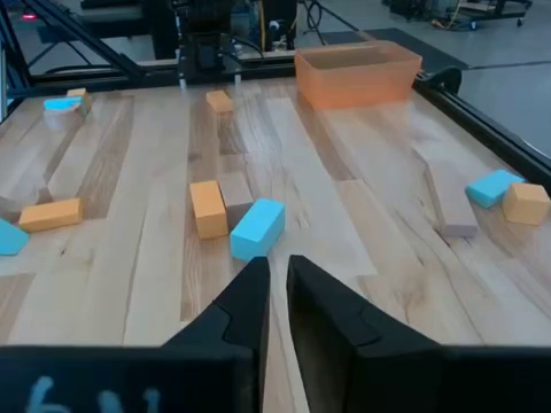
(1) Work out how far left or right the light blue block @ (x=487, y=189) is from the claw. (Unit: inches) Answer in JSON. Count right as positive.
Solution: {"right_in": 10}
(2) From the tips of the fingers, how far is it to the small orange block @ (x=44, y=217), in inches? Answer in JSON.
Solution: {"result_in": 14}
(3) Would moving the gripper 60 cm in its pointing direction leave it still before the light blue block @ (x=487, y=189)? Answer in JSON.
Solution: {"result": false}
